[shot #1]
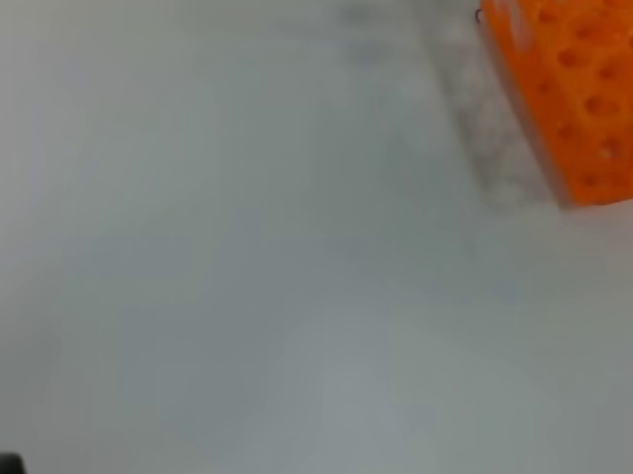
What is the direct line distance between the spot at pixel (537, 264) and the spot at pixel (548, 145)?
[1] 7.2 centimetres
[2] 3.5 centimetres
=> 1
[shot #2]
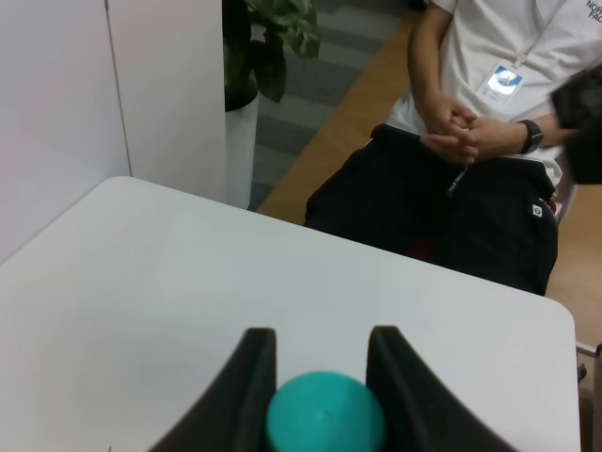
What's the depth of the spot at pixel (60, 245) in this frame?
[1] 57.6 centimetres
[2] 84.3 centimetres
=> 1
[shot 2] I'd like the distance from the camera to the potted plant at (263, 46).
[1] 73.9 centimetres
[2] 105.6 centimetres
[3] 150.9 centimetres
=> 3
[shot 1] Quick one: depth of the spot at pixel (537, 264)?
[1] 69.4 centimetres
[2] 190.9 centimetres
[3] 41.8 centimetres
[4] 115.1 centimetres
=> 3
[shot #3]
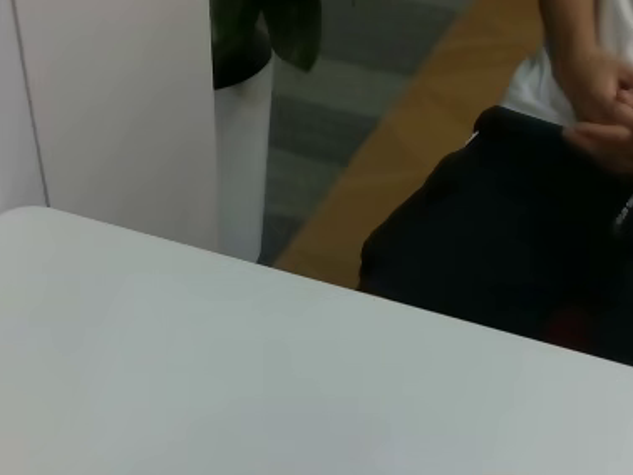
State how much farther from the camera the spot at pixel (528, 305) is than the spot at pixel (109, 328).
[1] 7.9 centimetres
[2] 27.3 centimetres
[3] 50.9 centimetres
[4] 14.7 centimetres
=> 3
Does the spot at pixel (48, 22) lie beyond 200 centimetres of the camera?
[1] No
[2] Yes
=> 1
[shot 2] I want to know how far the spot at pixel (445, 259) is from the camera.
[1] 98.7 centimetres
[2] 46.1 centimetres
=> 1
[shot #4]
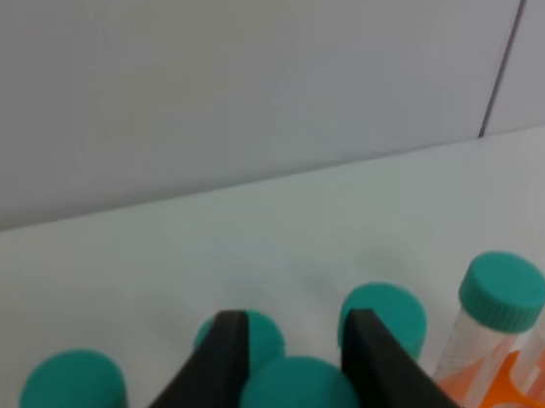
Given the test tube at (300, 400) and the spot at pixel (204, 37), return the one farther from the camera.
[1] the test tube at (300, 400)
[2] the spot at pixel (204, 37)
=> 2
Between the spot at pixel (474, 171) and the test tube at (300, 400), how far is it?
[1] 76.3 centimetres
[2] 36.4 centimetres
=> 2
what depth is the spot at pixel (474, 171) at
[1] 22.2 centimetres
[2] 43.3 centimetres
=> 2
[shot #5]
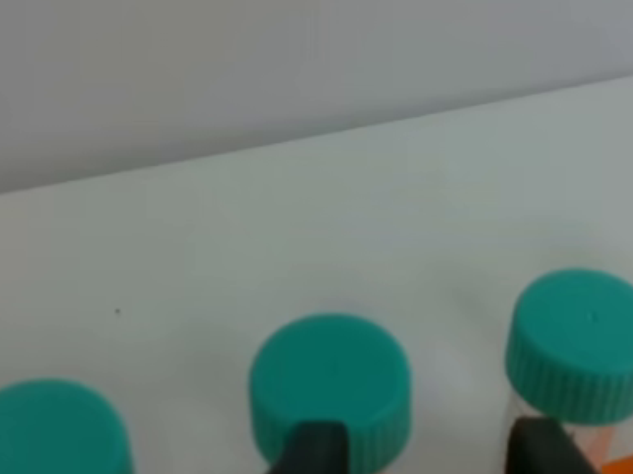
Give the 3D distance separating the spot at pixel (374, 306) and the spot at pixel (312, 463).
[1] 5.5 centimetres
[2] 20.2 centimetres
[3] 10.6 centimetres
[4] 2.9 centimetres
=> 2
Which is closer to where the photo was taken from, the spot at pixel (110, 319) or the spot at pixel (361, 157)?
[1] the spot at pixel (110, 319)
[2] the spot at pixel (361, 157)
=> 1
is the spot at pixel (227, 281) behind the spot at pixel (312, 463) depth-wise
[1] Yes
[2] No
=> 1
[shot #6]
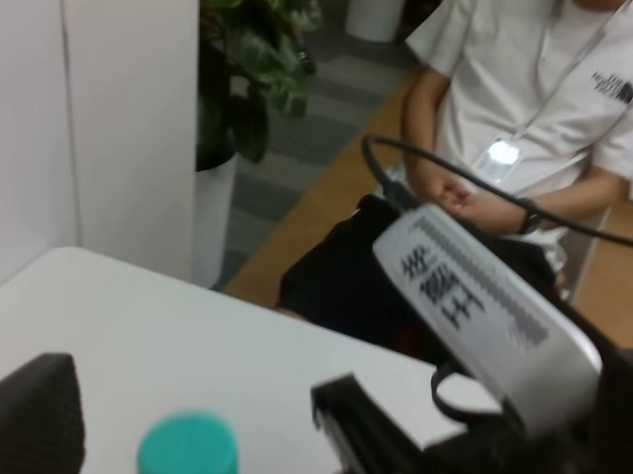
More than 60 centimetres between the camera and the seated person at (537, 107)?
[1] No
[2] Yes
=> 2
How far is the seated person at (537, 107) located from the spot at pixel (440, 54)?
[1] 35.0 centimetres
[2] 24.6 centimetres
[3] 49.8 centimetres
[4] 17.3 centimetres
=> 2
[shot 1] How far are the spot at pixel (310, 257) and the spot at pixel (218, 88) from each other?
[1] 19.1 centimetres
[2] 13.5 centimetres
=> 2
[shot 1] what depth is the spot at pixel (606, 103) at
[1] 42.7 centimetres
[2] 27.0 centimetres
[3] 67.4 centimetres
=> 1
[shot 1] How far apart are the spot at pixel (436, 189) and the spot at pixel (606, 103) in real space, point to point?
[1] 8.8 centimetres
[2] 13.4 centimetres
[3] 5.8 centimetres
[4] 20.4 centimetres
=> 1
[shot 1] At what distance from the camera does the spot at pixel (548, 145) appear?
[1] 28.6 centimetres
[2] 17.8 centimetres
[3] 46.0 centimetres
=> 3
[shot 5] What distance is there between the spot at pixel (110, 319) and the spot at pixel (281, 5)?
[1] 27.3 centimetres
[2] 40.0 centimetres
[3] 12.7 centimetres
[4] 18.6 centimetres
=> 3
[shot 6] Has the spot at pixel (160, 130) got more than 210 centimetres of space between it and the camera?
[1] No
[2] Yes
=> 1
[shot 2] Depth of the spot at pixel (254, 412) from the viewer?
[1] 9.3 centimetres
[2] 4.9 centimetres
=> 1
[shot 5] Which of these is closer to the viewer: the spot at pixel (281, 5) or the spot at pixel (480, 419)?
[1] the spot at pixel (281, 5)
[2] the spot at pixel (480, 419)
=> 2
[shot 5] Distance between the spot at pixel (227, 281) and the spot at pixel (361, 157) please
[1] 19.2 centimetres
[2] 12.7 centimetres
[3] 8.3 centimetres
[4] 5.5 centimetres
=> 3
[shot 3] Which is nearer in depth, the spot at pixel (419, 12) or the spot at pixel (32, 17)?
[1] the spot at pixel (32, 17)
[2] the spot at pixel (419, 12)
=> 1
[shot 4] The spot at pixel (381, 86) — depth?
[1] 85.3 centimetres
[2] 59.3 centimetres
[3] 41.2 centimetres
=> 3
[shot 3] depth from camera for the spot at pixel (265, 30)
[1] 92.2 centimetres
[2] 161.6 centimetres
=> 2
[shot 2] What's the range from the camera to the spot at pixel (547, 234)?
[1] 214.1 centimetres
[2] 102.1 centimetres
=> 2
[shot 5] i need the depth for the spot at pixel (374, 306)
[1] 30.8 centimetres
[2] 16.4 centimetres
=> 1
